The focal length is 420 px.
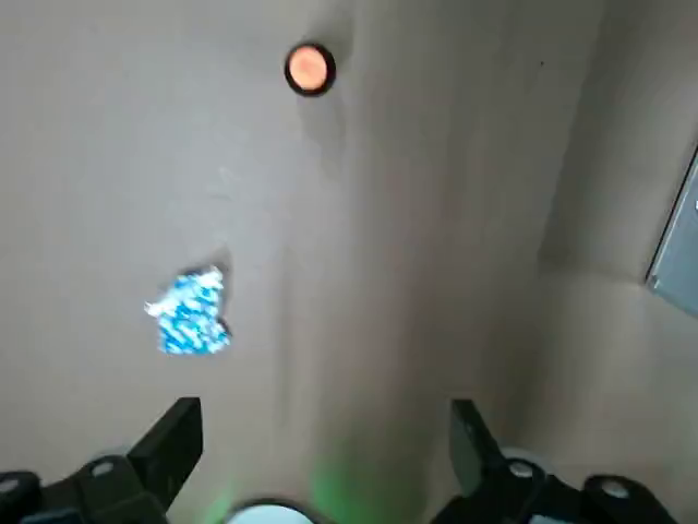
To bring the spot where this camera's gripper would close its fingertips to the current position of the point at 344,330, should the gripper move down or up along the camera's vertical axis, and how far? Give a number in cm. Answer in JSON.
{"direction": "down", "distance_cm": 2.9}

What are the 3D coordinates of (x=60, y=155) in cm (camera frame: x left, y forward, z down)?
(30.6, 44.1, -11.8)

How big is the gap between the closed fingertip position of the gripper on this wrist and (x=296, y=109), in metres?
0.356

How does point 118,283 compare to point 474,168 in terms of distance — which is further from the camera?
point 118,283

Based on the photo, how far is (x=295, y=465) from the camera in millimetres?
632

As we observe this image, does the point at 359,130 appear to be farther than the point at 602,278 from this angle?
No

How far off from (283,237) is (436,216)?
0.179 metres

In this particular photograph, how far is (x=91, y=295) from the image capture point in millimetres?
505

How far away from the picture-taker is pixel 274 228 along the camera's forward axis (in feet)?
1.592

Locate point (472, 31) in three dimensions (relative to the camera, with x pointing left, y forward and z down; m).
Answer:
(-0.121, 0.416, -0.235)

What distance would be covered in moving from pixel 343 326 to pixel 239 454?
0.262 metres

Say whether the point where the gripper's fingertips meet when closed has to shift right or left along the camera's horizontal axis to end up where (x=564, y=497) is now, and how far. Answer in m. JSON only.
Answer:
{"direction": "right", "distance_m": 0.056}

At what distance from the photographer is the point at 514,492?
0.288ft

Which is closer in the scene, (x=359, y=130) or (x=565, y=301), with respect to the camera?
(x=359, y=130)

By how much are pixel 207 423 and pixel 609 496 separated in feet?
1.937

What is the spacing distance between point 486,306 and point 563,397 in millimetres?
204

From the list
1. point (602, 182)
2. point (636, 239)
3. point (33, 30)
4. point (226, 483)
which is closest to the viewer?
point (33, 30)

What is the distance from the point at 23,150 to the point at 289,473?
538 mm

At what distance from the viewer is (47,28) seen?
39.6 cm

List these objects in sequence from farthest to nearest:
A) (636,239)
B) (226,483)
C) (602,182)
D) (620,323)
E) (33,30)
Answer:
(226,483) → (620,323) → (636,239) → (602,182) → (33,30)

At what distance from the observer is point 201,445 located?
0.139 metres

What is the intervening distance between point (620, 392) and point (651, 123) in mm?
376

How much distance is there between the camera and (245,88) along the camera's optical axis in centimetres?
42.6

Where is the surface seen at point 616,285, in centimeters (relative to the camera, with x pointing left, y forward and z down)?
(-34.1, 53.9, 2.2)

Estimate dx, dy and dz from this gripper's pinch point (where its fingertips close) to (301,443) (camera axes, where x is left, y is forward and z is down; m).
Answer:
(0.064, 0.459, 0.206)

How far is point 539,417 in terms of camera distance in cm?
62.1

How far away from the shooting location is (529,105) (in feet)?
1.466
